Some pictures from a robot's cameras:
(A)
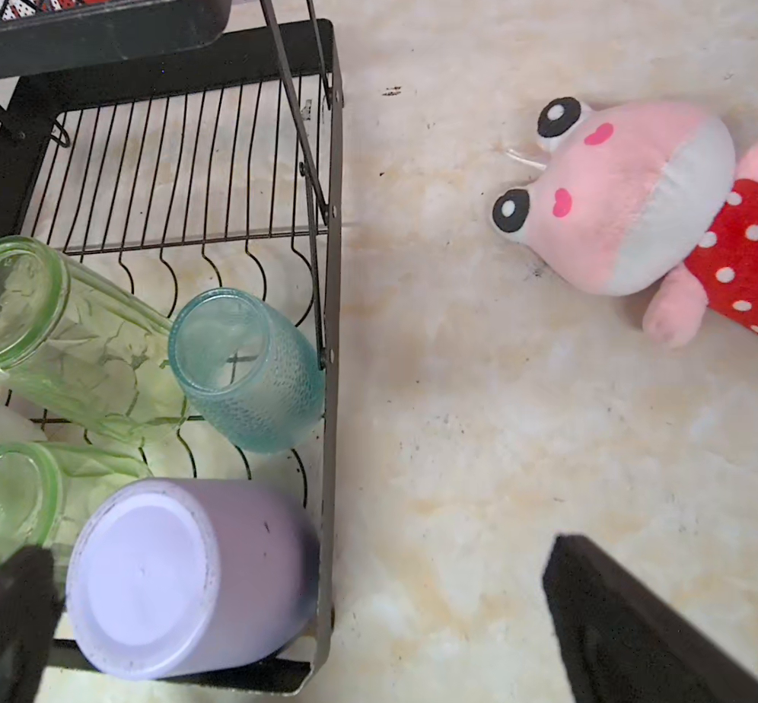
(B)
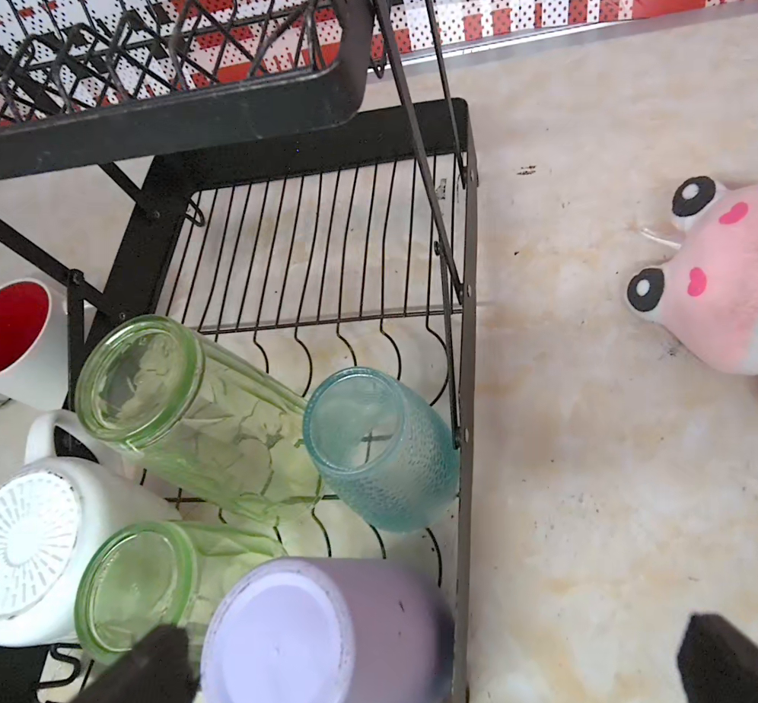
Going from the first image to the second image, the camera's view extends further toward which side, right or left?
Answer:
left
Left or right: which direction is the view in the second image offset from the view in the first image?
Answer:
left
